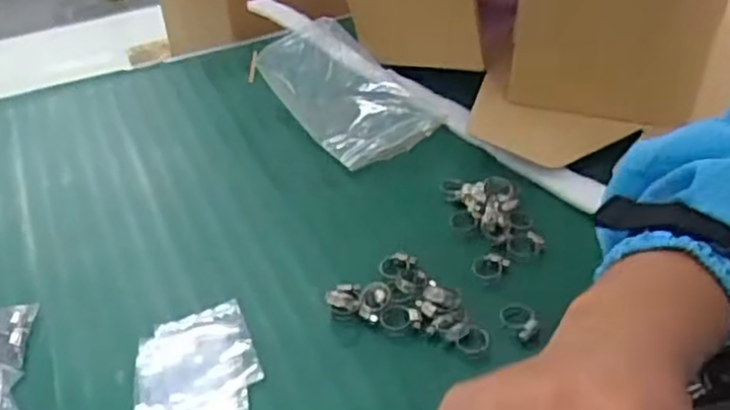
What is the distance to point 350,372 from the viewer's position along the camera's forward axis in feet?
1.597

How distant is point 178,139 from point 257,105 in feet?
0.270

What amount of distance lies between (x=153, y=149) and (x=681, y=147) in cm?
48.6

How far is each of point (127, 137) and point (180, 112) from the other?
6.0 cm

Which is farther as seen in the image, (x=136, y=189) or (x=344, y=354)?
(x=136, y=189)

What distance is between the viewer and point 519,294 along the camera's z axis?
0.521 metres

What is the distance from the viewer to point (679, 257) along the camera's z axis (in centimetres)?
33.0

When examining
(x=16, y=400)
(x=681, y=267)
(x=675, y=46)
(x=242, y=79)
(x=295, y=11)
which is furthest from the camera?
(x=295, y=11)

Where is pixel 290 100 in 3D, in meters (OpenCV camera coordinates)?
(-0.072, -0.100, 0.729)

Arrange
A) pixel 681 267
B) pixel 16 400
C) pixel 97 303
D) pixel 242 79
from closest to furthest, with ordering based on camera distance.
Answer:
pixel 681 267 < pixel 16 400 < pixel 97 303 < pixel 242 79

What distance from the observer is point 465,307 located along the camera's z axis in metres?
0.513

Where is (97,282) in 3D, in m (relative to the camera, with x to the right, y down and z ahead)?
(-0.197, 0.057, 0.560)

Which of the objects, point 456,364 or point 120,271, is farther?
point 120,271

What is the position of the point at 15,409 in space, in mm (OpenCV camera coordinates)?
(-214, 125, 466)

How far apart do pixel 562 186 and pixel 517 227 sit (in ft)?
0.197

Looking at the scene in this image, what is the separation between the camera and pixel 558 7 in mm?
591

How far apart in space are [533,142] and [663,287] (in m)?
0.366

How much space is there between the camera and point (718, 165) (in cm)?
34.5

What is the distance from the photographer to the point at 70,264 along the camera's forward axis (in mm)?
574

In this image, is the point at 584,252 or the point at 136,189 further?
the point at 136,189

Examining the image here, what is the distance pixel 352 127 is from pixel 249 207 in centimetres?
12.2

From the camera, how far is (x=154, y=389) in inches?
18.96

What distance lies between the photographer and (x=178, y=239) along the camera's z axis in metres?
0.613
